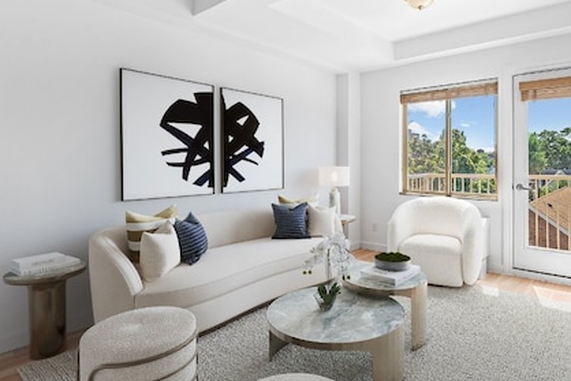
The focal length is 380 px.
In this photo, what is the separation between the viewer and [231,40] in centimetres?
398

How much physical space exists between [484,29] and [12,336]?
16.0 feet

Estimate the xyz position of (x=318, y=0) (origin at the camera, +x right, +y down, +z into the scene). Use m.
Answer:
(0.33, -1.83, 3.52)

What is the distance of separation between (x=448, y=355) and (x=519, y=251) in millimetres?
2204

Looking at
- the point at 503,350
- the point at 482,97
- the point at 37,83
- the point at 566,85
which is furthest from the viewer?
the point at 482,97

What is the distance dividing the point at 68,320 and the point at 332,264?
2.07 meters

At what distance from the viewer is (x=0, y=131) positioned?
282 cm

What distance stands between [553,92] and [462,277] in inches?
84.5

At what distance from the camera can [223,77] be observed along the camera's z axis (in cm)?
399

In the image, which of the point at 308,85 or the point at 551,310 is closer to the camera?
the point at 551,310

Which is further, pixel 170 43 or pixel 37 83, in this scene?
pixel 170 43

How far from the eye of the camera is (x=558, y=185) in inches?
144

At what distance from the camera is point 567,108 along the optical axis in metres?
3.52

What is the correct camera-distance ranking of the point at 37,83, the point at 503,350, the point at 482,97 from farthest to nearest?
the point at 482,97 > the point at 37,83 > the point at 503,350

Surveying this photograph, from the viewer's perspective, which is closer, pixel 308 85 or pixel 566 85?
pixel 566 85

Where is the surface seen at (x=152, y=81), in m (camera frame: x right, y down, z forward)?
(-1.14, -0.97, 3.44)

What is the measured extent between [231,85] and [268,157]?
89cm

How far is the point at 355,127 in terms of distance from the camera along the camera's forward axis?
17.4 feet

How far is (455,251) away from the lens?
3.53m

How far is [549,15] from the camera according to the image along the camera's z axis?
3.29 metres

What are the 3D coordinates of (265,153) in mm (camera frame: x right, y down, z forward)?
(-198, -428, 4344)

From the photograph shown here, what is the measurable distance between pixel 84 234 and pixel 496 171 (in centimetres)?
409

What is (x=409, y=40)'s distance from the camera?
14.5 feet
